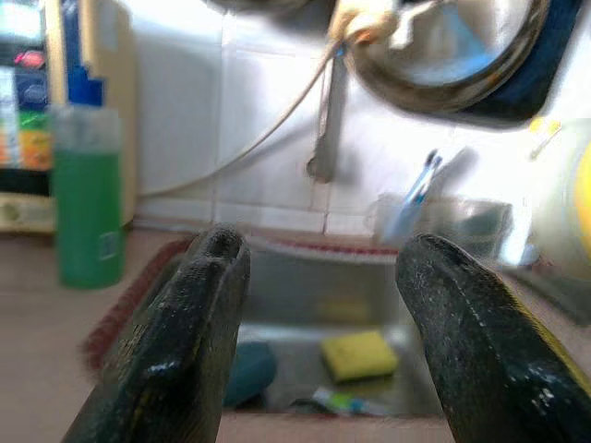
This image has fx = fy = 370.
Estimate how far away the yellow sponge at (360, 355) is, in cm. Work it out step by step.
Physical size ≈ 10.0 cm
Edges: (326, 361), (392, 350)
Apparent size = √((392 - 326)² + (361 - 350)²) = 67 px
Depth = focal length × physical size / apparent size = 370 × 10.0 / 67 = 55.2 cm
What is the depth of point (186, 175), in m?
0.584
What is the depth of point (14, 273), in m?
0.368
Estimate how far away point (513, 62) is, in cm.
51.5
